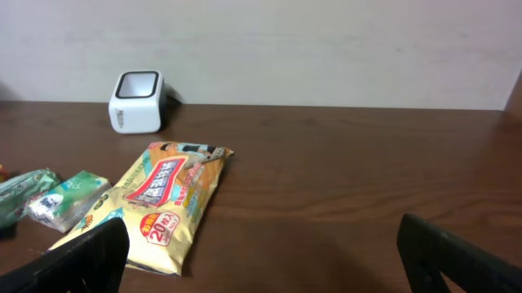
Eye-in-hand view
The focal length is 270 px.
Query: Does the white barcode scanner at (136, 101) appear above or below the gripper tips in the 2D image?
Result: The white barcode scanner at (136, 101) appears above the gripper tips in the 2D image.
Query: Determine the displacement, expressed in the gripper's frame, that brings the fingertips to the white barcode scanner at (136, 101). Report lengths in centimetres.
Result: Move the gripper 22 centimetres left, 5 centimetres down and 38 centimetres forward.
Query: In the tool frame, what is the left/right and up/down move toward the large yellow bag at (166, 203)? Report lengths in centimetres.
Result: The sideways and vertical offset from the gripper's axis to the large yellow bag at (166, 203) is 10 centimetres left and 10 centimetres down.
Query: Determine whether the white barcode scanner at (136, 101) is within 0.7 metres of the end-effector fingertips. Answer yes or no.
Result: Yes
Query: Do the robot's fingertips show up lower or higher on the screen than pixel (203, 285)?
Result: The robot's fingertips are higher in the camera image.
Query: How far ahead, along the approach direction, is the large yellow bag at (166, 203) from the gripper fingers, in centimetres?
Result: 16 centimetres forward.
